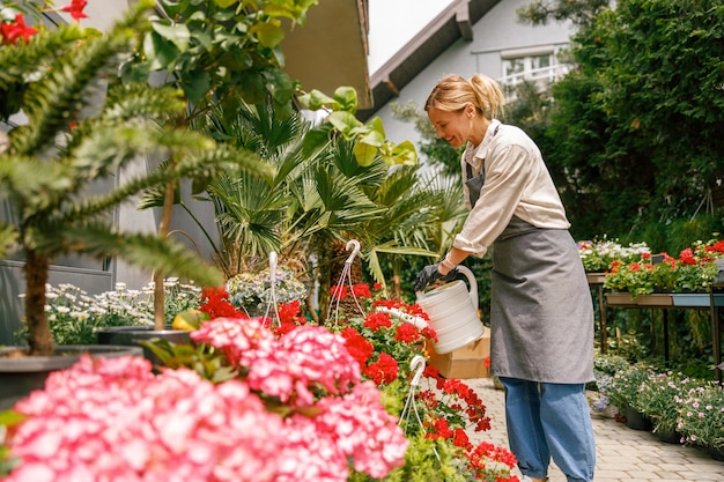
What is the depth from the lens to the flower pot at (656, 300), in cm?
459.0
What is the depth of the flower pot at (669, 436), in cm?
405.9
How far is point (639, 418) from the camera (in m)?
4.445
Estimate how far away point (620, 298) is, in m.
4.938
